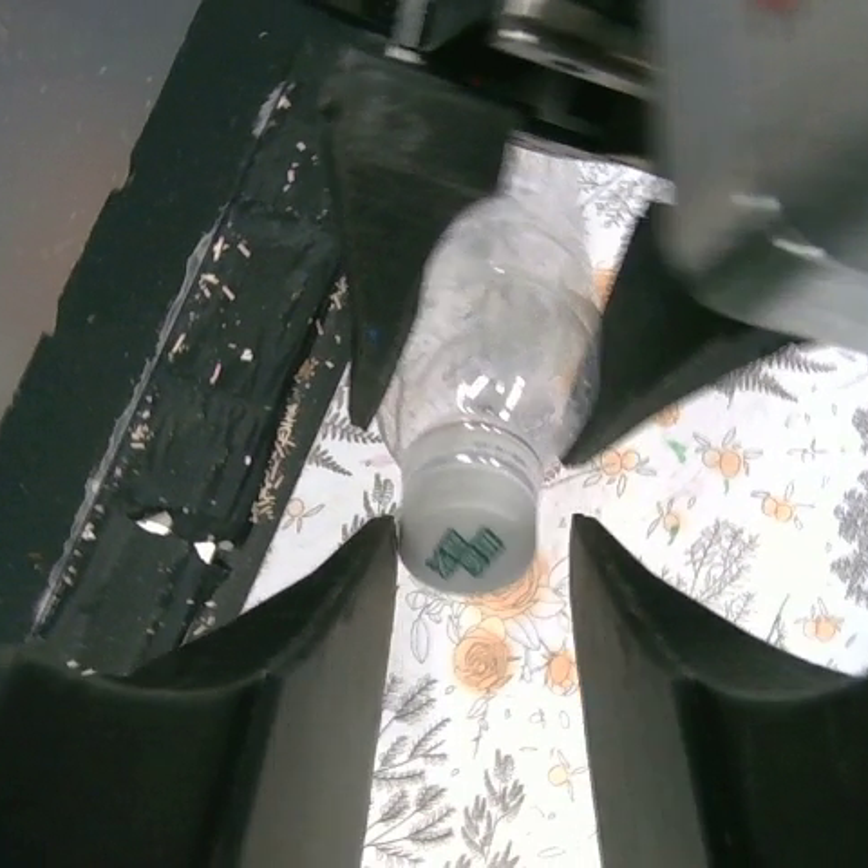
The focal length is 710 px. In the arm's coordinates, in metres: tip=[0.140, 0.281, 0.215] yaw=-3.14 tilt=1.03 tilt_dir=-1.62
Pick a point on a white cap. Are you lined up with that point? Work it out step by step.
White cap: at (467, 516)
Going straight down, the gripper lands at: (484, 533)
Gap right in the image ≈ -0.004 m
Gap up in the image ≈ 0.003 m
Image right, in the arm's axes = (cos(yaw), sin(yaw)) = (cos(-3.14), sin(-3.14)) = (-1.000, -0.002)
Image up, in the arm's axes = (-sin(yaw), cos(yaw)) = (0.002, -1.000)
Move = gap right × image right + gap up × image up = -0.004 × (-1.000, -0.002) + 0.003 × (0.002, -1.000) = (0.004, -0.003) m
New position = tip + move = (0.140, 0.281) + (0.004, -0.003) = (0.144, 0.278) m
Distance to move = √(0.004² + (-0.003)²) = 0.005 m
Lined up (within 0.02 m)? 0.005 < 0.02, so yes
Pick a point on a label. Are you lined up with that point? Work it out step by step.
Label: at (460, 552)
Going straight down, the gripper lands at: (484, 533)
Gap right in the image ≈ -0.005 m
Gap up in the image ≈ -0.004 m
Image right, in the arm's axes = (cos(yaw), sin(yaw)) = (cos(-3.14), sin(-3.14)) = (-1.000, -0.002)
Image up, in the arm's axes = (-sin(yaw), cos(yaw)) = (0.002, -1.000)
Move = gap right × image right + gap up × image up = -0.005 × (-1.000, -0.002) + (-0.004) × (0.002, -1.000) = (0.005, 0.004) m
New position = tip + move = (0.140, 0.281) + (0.005, 0.004) = (0.145, 0.285) m
Distance to move = √(0.005² + 0.004²) = 0.006 m
Lined up (within 0.02 m)? 0.006 < 0.02, so yes
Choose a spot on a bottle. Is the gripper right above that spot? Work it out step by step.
Bottle: at (487, 398)
Going straight down, the gripper lands at: (484, 533)
Gap right in the image ≈ 0.001 m
Gap up in the image ≈ 0.031 m
Image right, in the arm's axes = (cos(yaw), sin(yaw)) = (cos(-3.14), sin(-3.14)) = (-1.000, -0.002)
Image up, in the arm's axes = (-sin(yaw), cos(yaw)) = (0.002, -1.000)
Move = gap right × image right + gap up × image up = 0.001 × (-1.000, -0.002) + 0.031 × (0.002, -1.000) = (-0.001, -0.031) m
New position = tip + move = (0.140, 0.281) + (-0.001, -0.031) = (0.139, 0.250) m
Distance to move = √((-0.001)² + (-0.031)²) = 0.031 m
Lined up (within 0.02 m)? 0.031 ≥ 0.02, so no
